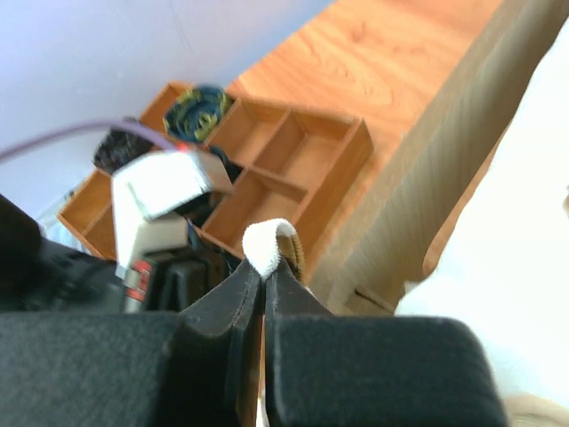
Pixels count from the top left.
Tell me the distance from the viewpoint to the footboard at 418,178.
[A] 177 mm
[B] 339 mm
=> A
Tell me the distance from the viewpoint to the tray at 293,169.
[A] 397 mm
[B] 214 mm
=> A
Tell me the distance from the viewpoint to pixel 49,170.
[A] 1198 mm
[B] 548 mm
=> B
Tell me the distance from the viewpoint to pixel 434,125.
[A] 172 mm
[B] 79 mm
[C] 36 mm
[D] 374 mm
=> A
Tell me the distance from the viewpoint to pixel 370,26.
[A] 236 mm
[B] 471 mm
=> B
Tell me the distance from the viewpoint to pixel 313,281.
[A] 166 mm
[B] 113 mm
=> A
